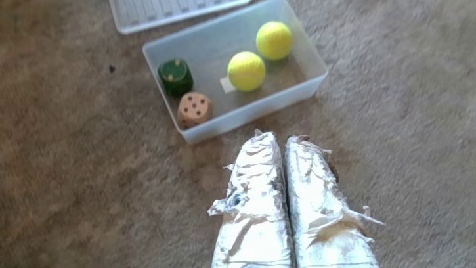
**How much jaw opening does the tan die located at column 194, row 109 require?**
about 5.8 cm

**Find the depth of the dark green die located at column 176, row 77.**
about 71.0 cm

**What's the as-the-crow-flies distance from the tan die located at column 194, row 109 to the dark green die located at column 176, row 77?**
about 6.8 cm

